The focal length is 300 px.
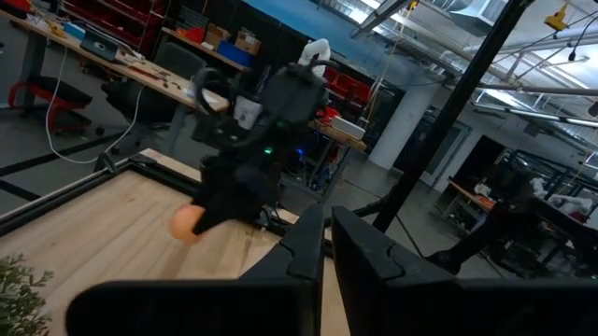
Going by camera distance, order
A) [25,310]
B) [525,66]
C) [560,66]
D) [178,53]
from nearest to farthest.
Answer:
[25,310], [178,53], [560,66], [525,66]

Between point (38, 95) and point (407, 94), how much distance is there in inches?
200.06

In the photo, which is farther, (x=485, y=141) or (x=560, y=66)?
(x=485, y=141)

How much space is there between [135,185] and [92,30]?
73.42 inches

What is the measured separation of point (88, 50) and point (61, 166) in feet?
2.70

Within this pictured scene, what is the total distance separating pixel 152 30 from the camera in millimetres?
4055

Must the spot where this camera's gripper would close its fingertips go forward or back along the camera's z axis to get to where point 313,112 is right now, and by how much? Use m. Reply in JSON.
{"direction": "forward", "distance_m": 0.250}

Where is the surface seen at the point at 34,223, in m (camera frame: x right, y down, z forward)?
(-0.484, 0.096, 0.544)

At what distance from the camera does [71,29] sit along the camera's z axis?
2197 millimetres

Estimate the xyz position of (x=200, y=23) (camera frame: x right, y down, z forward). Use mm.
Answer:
(-1486, -2178, 4452)

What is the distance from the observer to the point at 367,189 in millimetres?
4959

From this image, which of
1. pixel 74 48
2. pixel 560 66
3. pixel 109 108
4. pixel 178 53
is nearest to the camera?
pixel 74 48

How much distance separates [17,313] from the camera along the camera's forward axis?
280 mm

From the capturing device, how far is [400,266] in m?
0.06

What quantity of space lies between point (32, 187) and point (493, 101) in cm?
593.7

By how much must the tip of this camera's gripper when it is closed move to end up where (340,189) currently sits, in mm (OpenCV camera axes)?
(560, 256, 4236)

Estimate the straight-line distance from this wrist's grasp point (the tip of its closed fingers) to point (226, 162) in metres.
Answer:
0.31

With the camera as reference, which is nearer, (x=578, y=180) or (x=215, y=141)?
(x=215, y=141)

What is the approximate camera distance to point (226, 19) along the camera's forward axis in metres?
4.54

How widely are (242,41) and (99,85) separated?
6.552ft

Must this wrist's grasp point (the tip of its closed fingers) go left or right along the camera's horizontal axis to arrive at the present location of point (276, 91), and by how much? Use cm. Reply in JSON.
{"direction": "left", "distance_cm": 3.9}

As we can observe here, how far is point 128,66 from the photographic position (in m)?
2.18

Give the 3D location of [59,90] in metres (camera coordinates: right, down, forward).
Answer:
(-1.942, -0.650, 2.408)

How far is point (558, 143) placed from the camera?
476.9 cm

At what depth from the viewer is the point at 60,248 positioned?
0.52 m

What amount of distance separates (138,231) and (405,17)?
4452mm

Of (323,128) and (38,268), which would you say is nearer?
(38,268)
